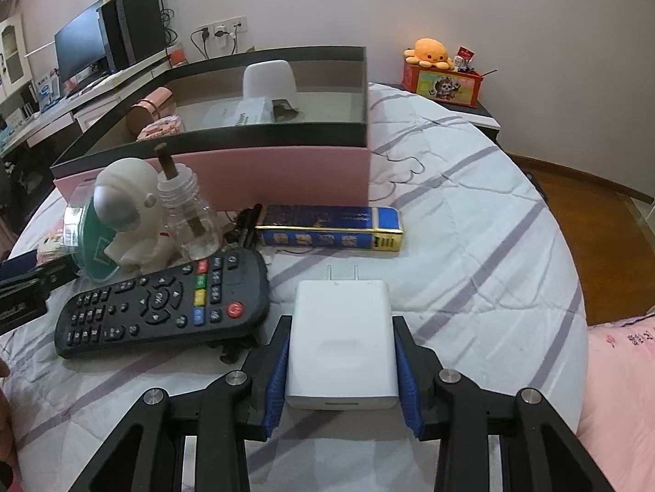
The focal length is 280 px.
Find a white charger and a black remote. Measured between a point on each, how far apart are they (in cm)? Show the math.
White charger: at (341, 338), depth ≈ 9.9 cm
Black remote: at (216, 299), depth ≈ 11.1 cm
Difference across the image ≈ 5.4 cm
Depth difference = 11.1 - 9.9 = 1.2 cm
Straight-line distance = sqrt(difference across the image^2 + depth difference^2) = sqrt(5.4^2 + 1.2^2) = 5.5 cm
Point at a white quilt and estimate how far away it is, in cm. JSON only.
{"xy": [484, 286], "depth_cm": 13.7}
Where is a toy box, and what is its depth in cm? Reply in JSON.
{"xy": [436, 84], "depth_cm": 99.7}
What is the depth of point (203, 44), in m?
0.99
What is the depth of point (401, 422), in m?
0.10
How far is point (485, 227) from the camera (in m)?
0.16
